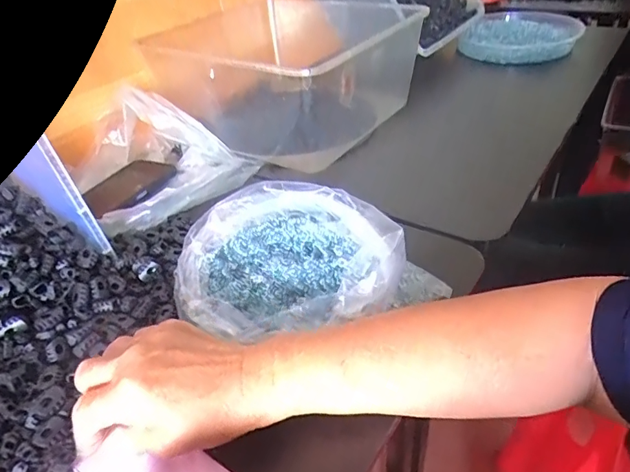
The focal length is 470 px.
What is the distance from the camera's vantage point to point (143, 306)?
0.41 metres

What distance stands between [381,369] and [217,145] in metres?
0.40

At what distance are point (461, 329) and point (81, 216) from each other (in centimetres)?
33.6

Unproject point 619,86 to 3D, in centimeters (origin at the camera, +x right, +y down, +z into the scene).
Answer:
(73.7, -36.0, 114.4)

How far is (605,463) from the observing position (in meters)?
0.59

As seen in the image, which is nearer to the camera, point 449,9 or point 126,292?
point 126,292

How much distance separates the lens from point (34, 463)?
0.31m

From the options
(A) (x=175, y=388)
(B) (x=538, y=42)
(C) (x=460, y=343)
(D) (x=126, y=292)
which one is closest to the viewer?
(A) (x=175, y=388)

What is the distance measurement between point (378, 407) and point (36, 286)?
0.987 feet

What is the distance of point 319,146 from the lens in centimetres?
62.1

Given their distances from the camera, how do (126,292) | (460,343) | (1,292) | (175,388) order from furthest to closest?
(126,292) → (1,292) → (460,343) → (175,388)

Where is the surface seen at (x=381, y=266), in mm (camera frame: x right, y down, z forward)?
(55, 25, 395)

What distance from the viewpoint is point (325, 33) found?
2.577 feet

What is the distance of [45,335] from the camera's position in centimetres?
38.0

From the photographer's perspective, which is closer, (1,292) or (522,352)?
(522,352)

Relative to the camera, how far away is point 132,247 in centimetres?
46.2

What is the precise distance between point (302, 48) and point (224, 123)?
25.8cm

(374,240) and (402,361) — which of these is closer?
(402,361)

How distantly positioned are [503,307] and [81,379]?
285mm

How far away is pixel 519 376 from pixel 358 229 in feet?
0.61

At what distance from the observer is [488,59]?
0.83 meters

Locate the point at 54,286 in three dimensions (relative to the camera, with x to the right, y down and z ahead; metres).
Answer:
(-0.222, 0.043, 0.404)

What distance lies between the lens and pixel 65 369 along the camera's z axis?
1.209 ft
